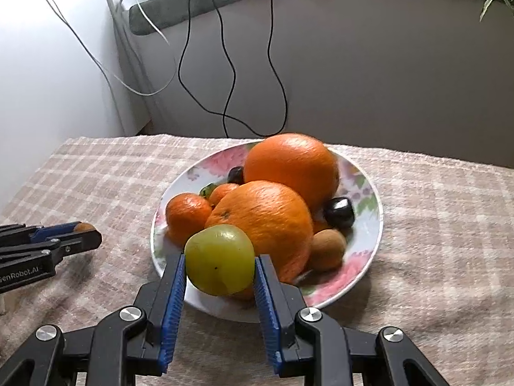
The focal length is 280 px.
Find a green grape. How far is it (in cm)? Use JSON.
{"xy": [219, 260], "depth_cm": 10.9}
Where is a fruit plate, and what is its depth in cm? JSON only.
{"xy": [368, 221], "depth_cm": 17.6}
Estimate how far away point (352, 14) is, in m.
0.387
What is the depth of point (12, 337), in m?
0.189
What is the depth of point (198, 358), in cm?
16.2
